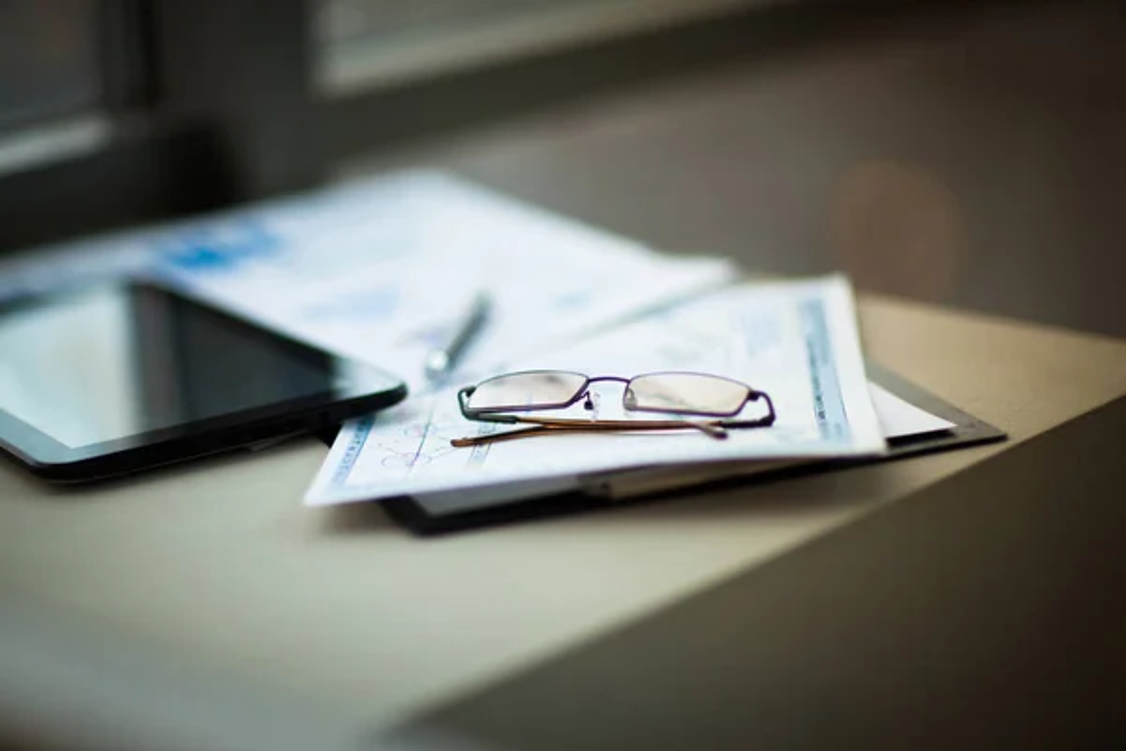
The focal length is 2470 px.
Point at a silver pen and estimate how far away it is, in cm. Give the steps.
Position in the image: (460, 340)
Opposite edges: (430, 380), (488, 297)
Size in pixels = sqrt((488 - 430)^2 + (380 - 297)^2) = 101 px
Actual size: about 4.8 cm
Distance = focal length * actual size / size in pixels = 2470 * 4.8 / 101 = 117.4 cm
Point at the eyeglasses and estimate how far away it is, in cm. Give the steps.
Position in the image: (633, 400)
Opposite edges: (460, 404), (772, 404)
Size in pixels = 772 - 460 = 312 px
Actual size: about 13.5 cm
Distance = focal length * actual size / size in pixels = 2470 * 13.5 / 312 = 106.9 cm
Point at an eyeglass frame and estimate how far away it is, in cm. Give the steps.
Position in the image: (612, 425)
Opposite edges: (458, 406), (774, 410)
Size in pixels = sqrt((774 - 458)^2 + (410 - 406)^2) = 316 px
Actual size: about 13.2 cm
Distance = focal length * actual size / size in pixels = 2470 * 13.2 / 316 = 103.2 cm
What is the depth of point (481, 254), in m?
1.336
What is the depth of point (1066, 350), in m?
1.172
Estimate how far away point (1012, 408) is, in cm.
110.4
